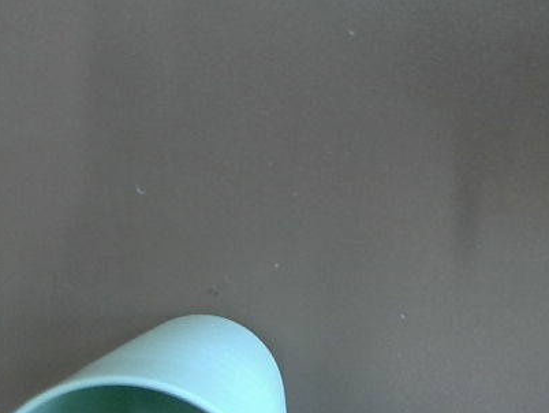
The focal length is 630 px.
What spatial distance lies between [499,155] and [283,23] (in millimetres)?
85

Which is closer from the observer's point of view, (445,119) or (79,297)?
(445,119)

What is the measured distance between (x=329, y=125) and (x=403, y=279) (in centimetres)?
5.9

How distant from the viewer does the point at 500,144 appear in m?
0.208

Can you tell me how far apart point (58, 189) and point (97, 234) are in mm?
21

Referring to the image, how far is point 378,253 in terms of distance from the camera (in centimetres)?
21.7

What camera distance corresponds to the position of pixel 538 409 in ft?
0.718

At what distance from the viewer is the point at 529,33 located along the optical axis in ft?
0.663

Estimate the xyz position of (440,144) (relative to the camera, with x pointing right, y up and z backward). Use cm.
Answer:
(5.6, 2.1, -21.0)

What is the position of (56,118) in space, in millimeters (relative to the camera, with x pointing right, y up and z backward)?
(-76, 31, -223)

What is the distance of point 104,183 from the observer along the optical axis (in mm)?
224

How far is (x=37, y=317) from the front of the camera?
233mm

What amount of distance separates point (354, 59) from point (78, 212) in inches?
4.34

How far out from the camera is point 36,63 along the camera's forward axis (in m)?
0.221

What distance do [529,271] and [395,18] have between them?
0.097m

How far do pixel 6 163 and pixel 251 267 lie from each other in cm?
9.4

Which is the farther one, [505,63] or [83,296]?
[83,296]

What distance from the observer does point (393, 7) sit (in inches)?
8.09

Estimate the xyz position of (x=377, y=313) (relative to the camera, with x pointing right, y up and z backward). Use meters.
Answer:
(0.036, -0.037, -0.220)

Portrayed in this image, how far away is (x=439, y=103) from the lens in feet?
0.684
